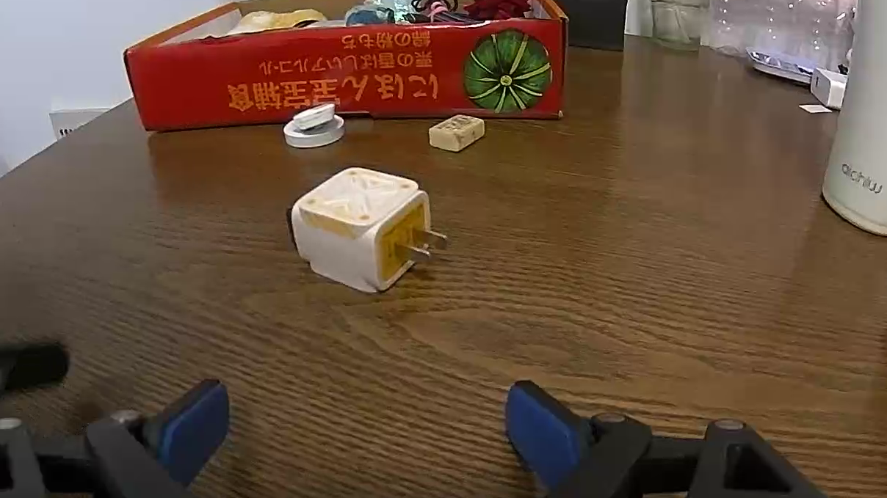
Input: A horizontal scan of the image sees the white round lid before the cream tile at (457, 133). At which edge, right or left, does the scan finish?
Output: right
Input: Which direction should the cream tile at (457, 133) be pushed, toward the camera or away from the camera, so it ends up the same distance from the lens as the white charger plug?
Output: toward the camera
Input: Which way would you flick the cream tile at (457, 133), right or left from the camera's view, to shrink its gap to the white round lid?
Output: left
